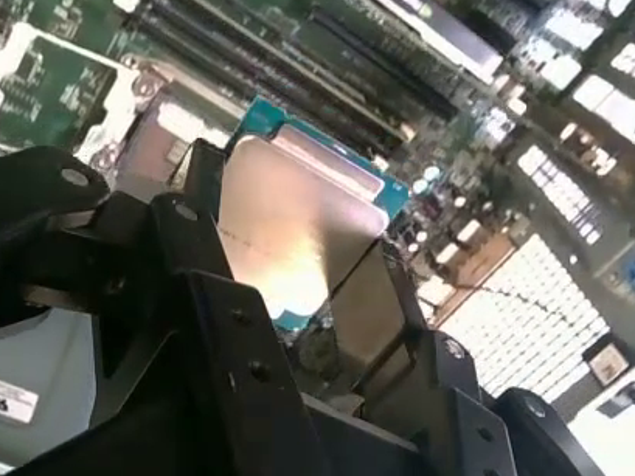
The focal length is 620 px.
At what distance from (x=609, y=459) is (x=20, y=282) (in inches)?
21.51

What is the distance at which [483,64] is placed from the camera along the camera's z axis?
0.786 ft

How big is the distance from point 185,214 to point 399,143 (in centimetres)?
21.8

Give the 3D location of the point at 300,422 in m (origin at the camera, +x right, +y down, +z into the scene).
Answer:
(-0.002, 0.022, 0.073)

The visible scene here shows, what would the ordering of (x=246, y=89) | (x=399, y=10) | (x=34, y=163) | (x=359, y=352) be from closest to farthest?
(x=34, y=163) → (x=359, y=352) → (x=399, y=10) → (x=246, y=89)

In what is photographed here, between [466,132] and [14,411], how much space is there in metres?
0.255

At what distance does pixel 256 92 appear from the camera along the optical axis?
0.303 metres

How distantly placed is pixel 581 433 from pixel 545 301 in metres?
0.074

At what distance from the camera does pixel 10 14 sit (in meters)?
0.275

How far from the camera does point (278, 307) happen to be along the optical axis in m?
0.160

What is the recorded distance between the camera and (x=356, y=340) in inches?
5.52

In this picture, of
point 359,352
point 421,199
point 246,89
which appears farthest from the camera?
point 421,199

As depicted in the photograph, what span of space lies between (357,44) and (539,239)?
132 millimetres

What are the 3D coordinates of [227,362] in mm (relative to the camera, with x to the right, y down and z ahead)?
(-11, 15, 76)

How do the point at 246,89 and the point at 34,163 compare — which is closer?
the point at 34,163

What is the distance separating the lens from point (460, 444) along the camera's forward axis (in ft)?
0.284

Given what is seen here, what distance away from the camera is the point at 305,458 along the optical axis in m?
0.069

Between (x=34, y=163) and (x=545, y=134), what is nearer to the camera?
(x=34, y=163)

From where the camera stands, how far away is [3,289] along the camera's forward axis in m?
0.092

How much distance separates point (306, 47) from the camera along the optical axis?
296 millimetres

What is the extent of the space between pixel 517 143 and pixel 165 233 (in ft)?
0.889

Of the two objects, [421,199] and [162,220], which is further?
[421,199]

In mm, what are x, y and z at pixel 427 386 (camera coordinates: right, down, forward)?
(19, 25, 106)
